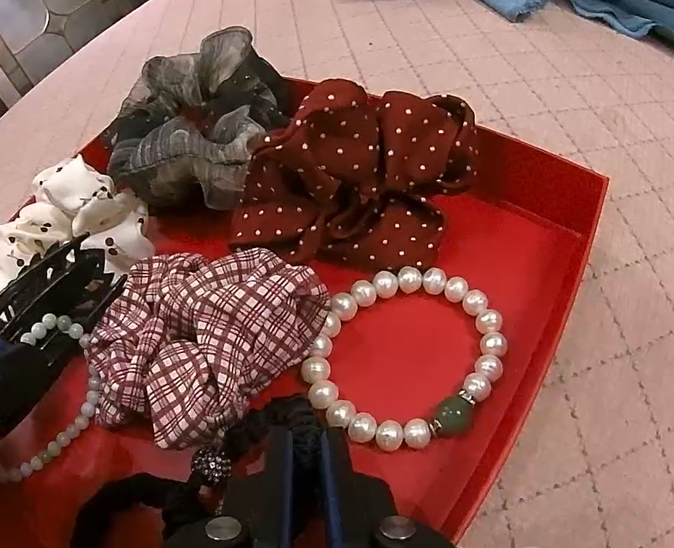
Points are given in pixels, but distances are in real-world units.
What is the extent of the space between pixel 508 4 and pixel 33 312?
384 mm

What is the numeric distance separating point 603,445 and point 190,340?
0.481 ft

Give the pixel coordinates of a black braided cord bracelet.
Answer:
(299, 429)

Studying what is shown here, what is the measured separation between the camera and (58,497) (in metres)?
0.131

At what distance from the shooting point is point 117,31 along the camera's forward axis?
0.437m

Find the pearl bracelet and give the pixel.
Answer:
(408,356)

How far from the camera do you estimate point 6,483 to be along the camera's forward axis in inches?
5.22

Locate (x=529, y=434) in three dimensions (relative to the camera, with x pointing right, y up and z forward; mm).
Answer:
(67, -53, 136)

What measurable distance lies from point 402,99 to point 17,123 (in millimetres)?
422

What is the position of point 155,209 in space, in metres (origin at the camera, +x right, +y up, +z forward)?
(-0.078, 0.030, 0.182)

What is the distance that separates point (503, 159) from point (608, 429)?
113mm

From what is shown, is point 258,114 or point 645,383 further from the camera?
point 258,114

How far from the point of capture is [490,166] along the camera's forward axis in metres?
0.180

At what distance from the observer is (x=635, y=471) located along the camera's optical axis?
12.1cm

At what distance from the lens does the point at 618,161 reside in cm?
20.4

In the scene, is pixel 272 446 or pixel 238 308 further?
pixel 238 308

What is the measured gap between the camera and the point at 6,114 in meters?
0.394

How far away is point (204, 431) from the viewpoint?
121 mm

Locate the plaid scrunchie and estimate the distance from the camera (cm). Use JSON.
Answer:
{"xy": [204, 331], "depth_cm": 12.8}

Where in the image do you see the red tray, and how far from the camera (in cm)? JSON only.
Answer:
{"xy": [546, 273], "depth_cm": 16.6}

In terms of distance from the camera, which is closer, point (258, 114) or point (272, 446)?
point (272, 446)
